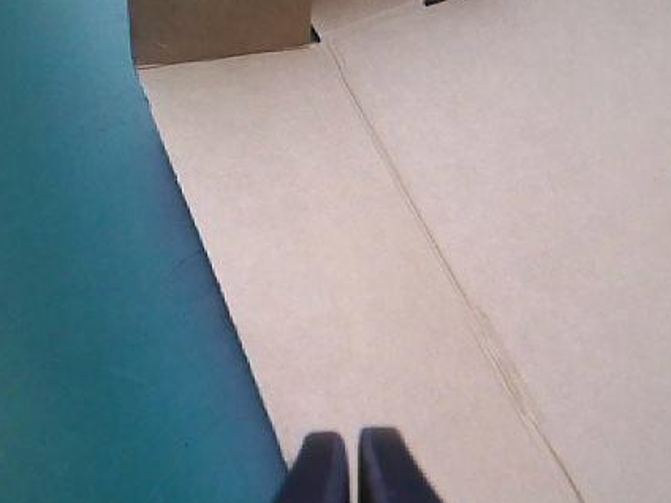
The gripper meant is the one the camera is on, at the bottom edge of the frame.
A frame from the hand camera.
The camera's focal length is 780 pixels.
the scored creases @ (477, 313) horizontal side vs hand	right
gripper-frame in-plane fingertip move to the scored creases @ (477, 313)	right: 57 mm, down: 59 mm
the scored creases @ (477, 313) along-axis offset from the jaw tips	207 mm
